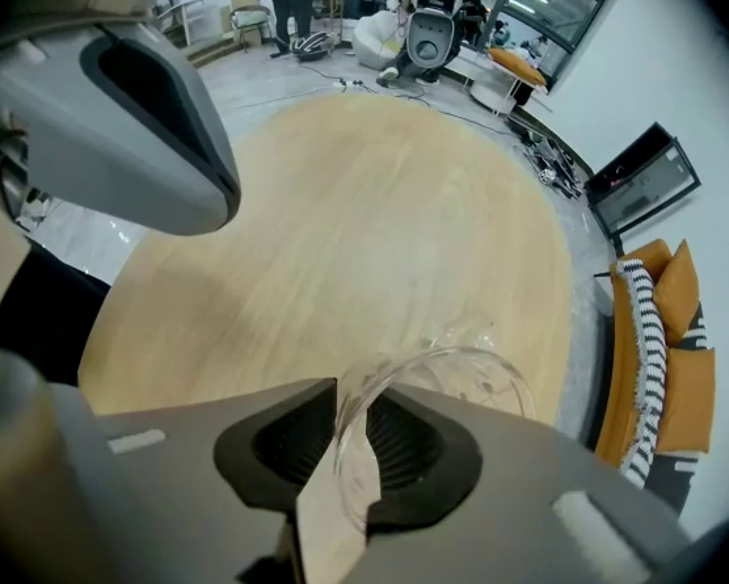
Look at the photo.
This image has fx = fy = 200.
Can you tell me which is farther away, the spot at pixel (x=512, y=154) or the spot at pixel (x=358, y=276)?
The spot at pixel (x=512, y=154).
How far back from the lens is the table located at (x=363, y=211) (inches)?
6.8 inches.
Of the two, the spot at pixel (x=500, y=221) and the spot at pixel (x=258, y=316), which is closest to the camera?
The spot at pixel (x=258, y=316).
Which is farther away in this picture, the spot at pixel (x=239, y=298) or the spot at pixel (x=484, y=244)?
The spot at pixel (x=484, y=244).
Checking: how far is the spot at pixel (x=413, y=163) from my camera right now (inches)?
8.0 inches.
What is the true 3D distance from the table located at (x=363, y=211) to the spot at pixel (x=512, y=154) (inches)?
62.4 inches.
